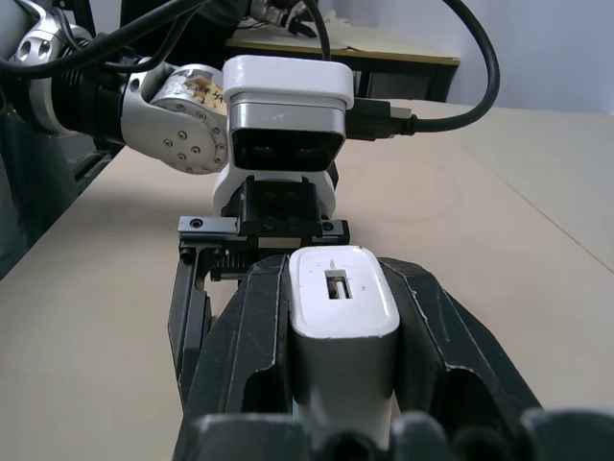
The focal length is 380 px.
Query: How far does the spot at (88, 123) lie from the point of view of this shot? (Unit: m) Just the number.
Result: 0.230
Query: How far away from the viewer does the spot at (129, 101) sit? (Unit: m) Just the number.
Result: 0.221
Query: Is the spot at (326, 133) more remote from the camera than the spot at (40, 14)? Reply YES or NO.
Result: NO
